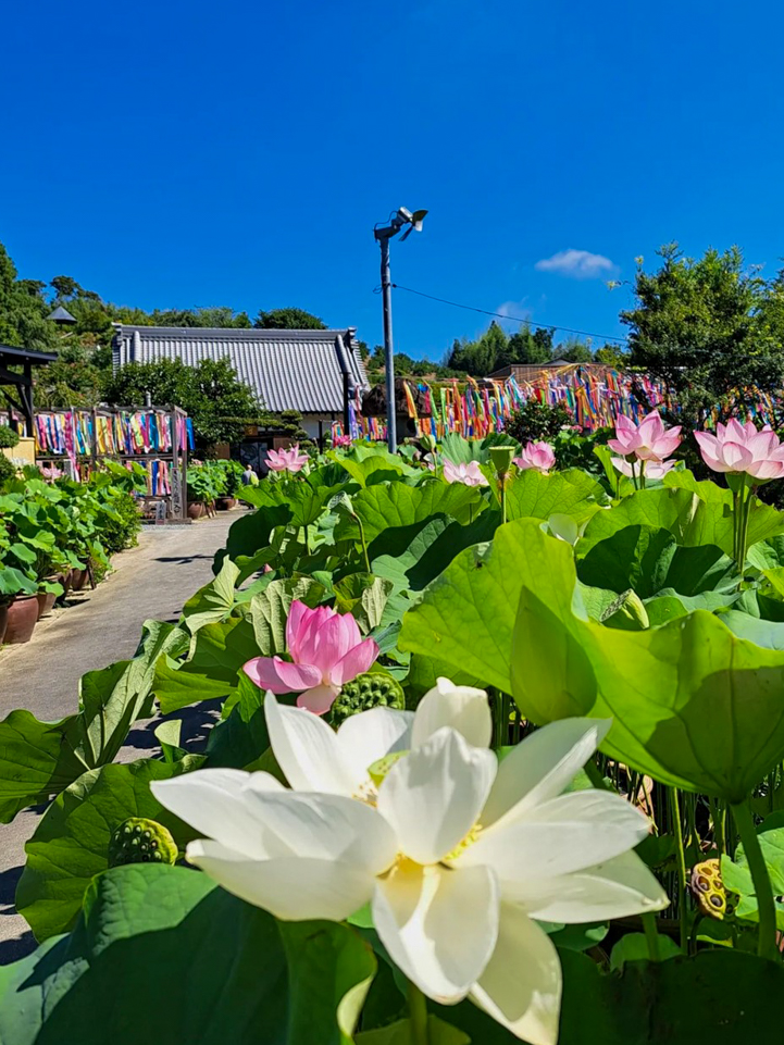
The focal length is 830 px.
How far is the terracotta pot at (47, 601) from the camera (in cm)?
539.3
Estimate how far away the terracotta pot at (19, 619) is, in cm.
463.7
